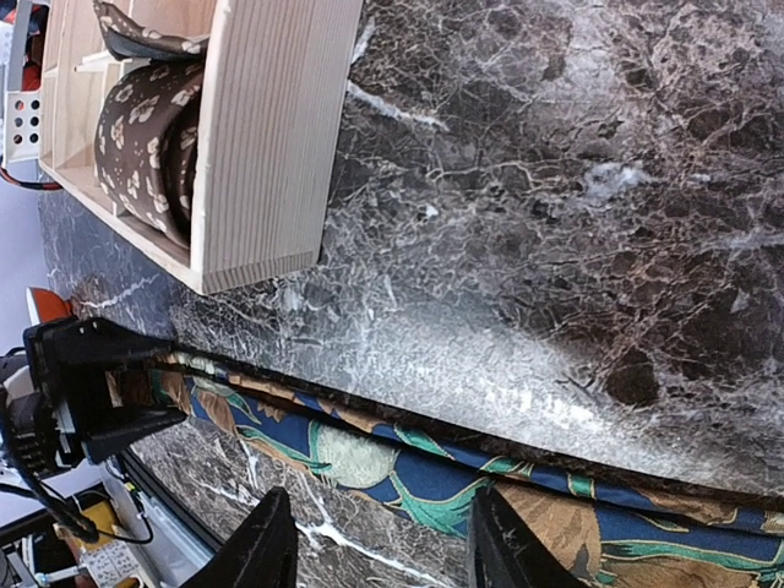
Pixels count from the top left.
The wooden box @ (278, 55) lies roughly 12.7 centimetres from the fingertips.
